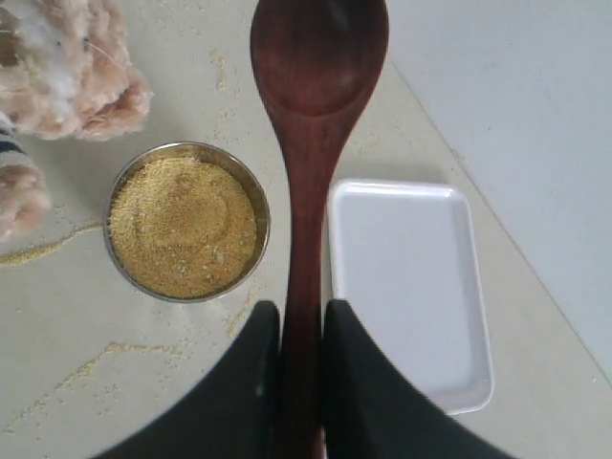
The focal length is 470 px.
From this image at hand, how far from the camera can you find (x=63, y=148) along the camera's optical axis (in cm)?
42.5

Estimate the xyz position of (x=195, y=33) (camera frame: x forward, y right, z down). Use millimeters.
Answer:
(499, -115, -185)

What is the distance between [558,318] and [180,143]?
527 mm

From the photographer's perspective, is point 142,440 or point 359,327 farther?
point 359,327

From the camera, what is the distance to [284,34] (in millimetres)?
110

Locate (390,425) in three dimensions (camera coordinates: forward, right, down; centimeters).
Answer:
(6.9, 1.3, 3.1)

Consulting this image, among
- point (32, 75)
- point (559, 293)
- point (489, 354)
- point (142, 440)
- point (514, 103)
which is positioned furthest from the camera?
point (559, 293)

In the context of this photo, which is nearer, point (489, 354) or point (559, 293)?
point (489, 354)

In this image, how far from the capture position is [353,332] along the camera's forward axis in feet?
0.329

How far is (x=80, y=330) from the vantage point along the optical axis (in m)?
0.400

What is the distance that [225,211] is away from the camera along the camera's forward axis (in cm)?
42.7

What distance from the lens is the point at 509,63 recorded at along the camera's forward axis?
490mm

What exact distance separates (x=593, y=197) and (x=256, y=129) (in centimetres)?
36.3

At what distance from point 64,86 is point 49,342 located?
0.217 metres

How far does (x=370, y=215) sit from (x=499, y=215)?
19.2 centimetres

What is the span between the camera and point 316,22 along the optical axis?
10.9 centimetres

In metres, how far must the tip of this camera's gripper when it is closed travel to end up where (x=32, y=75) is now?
0.257

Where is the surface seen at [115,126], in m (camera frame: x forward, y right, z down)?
(0.343, -0.137, -0.060)

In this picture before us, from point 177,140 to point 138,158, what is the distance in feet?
0.290

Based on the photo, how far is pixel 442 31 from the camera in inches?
20.76

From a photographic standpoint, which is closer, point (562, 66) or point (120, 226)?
point (120, 226)

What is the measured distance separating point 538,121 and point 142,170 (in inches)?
15.76

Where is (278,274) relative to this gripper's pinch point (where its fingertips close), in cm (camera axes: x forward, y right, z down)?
(36.0, -2.6, 3.4)

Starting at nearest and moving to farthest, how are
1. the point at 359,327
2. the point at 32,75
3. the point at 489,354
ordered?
the point at 359,327, the point at 32,75, the point at 489,354

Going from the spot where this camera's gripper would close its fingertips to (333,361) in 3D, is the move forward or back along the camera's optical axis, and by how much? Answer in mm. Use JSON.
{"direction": "back", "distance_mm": 23}

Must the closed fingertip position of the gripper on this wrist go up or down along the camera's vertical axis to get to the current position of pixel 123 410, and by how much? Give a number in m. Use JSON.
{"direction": "down", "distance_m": 0.137}

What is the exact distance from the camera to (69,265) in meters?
0.408
